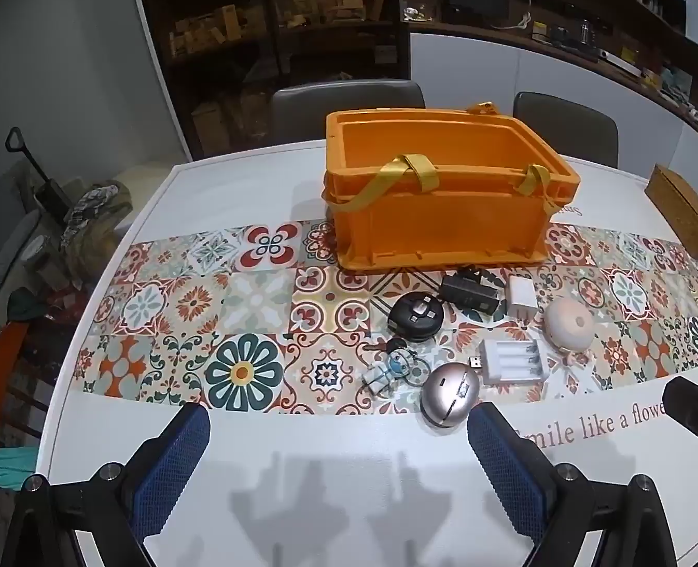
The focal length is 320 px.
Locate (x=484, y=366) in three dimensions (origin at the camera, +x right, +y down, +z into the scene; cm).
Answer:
(14.1, 8.3, 30.1)

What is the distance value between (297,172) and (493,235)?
1.257 ft

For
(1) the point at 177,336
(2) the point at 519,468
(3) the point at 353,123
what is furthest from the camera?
(3) the point at 353,123

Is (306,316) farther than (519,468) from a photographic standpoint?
Yes

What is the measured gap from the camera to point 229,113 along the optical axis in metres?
1.106

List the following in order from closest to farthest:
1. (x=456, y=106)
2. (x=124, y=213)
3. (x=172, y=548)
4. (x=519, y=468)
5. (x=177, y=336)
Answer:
(x=519, y=468) → (x=172, y=548) → (x=177, y=336) → (x=456, y=106) → (x=124, y=213)

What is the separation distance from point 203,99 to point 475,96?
108.1 cm

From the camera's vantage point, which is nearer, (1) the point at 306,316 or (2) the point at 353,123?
(1) the point at 306,316

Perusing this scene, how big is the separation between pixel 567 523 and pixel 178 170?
85.1 cm

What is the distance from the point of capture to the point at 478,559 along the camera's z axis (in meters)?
0.184

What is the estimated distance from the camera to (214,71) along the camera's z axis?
1153mm

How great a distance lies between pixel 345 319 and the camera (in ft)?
1.179

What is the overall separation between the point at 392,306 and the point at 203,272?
0.887 ft

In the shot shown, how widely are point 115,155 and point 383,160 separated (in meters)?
1.684

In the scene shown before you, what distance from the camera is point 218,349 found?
34.2 centimetres

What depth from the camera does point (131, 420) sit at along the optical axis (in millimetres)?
285

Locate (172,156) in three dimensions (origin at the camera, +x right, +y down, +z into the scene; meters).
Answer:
(-0.885, -0.676, 1.363)

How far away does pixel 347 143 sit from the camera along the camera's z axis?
434 mm

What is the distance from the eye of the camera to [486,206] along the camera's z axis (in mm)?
327

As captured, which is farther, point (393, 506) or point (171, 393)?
point (171, 393)

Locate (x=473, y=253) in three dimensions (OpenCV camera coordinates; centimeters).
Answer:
(16.2, -4.1, 39.2)

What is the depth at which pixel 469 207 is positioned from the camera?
0.329 meters

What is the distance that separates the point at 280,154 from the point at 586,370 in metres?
0.678
